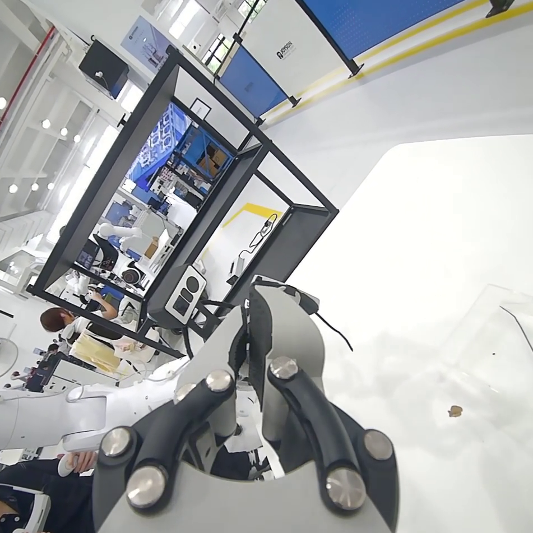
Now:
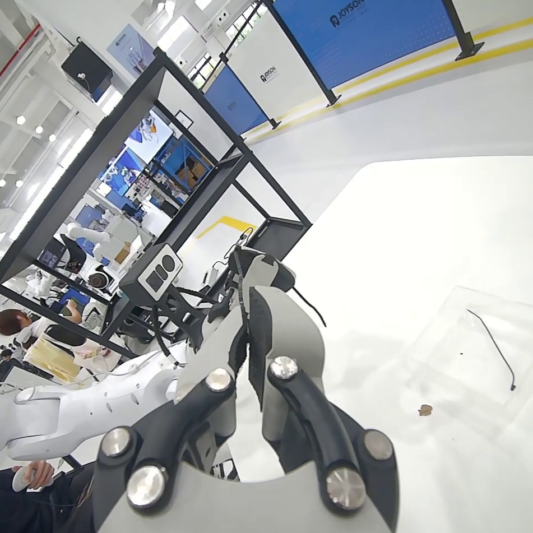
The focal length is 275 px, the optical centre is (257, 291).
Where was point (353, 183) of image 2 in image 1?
[377, 169]
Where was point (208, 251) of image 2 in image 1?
[234, 240]
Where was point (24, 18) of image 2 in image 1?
[39, 22]
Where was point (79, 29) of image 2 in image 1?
[92, 28]
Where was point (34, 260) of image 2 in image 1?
[72, 264]
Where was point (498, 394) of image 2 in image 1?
[531, 397]
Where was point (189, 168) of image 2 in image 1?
[210, 156]
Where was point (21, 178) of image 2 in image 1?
[51, 180]
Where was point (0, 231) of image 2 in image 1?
[38, 233]
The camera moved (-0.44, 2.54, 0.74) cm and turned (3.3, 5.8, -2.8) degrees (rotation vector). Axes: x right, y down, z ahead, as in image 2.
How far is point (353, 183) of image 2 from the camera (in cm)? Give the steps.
In image 1: (377, 169)
Lens distortion: too large to triangulate
Depth by eye: about 60.4 cm
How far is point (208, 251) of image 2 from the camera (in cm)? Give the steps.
In image 1: (234, 240)
Lens distortion: small
Without the rotation = (234, 240) rotated by (-3.3, -5.8, 2.8) degrees = (208, 254)
Disparity in y = 254 - 251 = 3 px, too small to triangulate
Depth by eye: about 291.5 cm
